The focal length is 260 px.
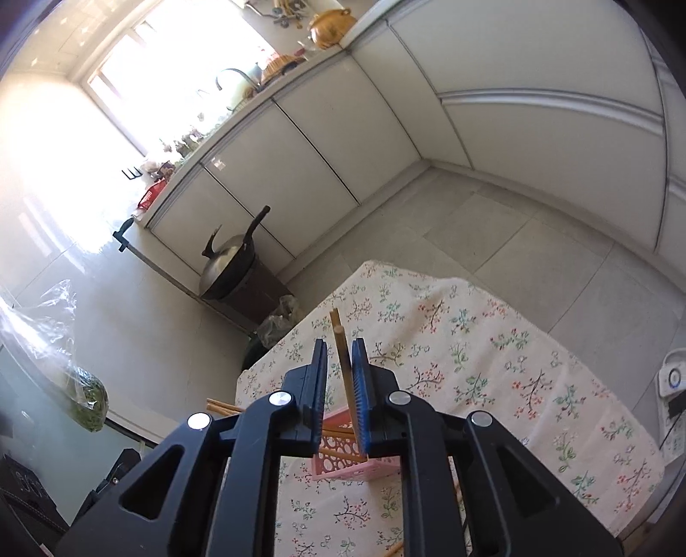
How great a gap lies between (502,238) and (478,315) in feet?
1.691

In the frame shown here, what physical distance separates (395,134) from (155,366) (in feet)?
4.431

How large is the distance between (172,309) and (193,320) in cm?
10.6

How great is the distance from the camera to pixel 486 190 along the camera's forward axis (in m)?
0.884

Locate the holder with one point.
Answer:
[343, 467]

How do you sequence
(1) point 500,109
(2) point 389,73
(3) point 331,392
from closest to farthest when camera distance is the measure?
(3) point 331,392 < (1) point 500,109 < (2) point 389,73

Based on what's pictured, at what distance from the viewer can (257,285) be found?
1018 millimetres

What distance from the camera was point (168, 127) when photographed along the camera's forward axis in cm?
124.0

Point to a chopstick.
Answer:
(345, 372)

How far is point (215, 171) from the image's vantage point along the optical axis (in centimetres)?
97.8

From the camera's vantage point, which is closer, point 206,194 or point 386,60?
point 386,60

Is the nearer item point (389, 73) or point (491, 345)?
point (491, 345)

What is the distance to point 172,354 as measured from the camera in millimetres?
734

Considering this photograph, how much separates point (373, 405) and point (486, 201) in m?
1.008

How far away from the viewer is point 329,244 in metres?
1.322

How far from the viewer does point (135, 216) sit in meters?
0.950

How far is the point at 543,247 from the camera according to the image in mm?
591

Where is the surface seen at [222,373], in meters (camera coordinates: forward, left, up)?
(0.892, 0.441, -0.342)

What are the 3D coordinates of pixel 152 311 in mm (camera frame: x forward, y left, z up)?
(765, 658, -99)
